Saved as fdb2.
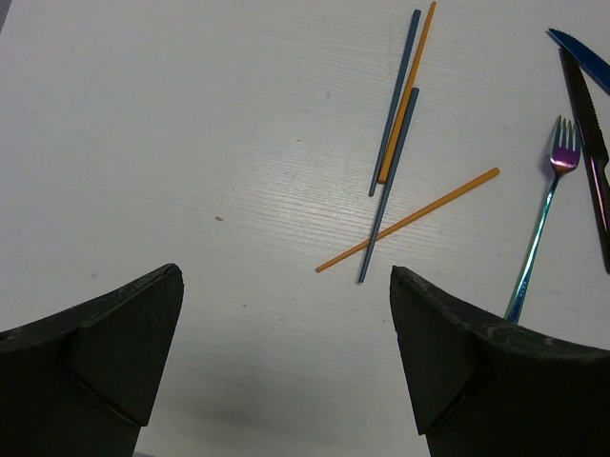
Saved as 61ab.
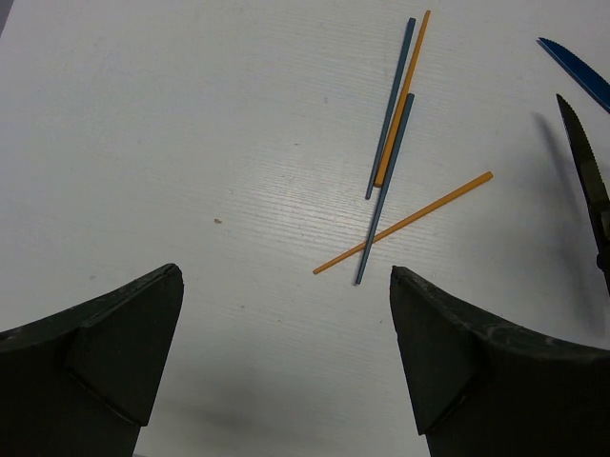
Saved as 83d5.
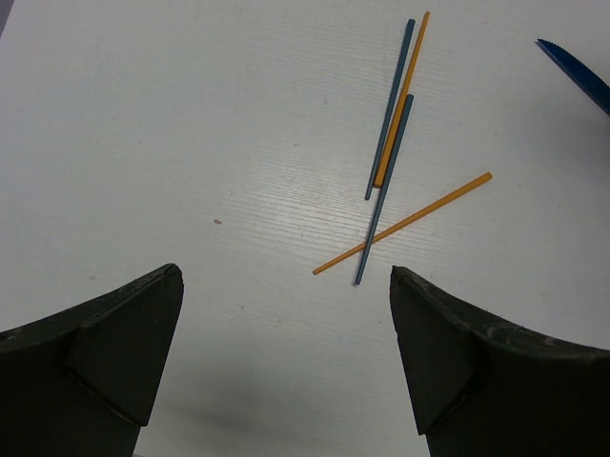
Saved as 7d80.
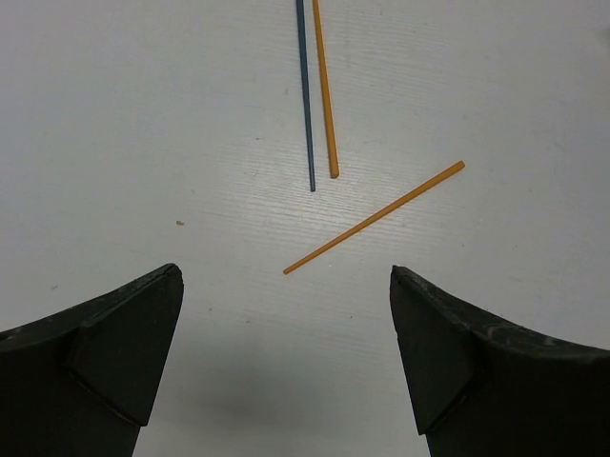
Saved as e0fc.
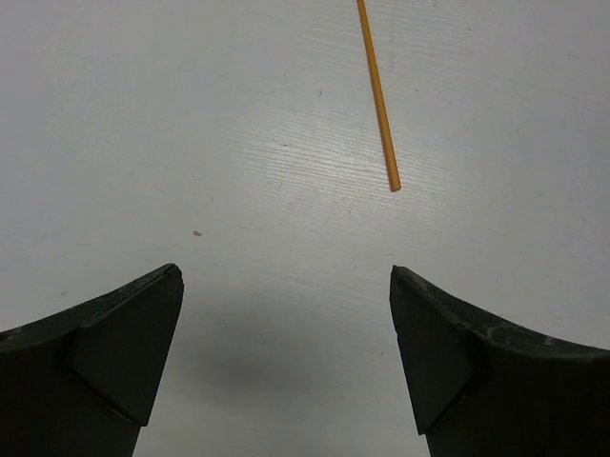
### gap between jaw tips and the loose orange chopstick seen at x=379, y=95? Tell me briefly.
About 21.1 cm.

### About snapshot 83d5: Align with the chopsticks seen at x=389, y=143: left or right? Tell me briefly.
Right, I think.

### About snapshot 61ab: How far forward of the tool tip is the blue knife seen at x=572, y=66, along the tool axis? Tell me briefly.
About 27.4 cm along the axis.

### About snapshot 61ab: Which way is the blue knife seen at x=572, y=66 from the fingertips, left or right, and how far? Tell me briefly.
Probably 27.1 cm right.

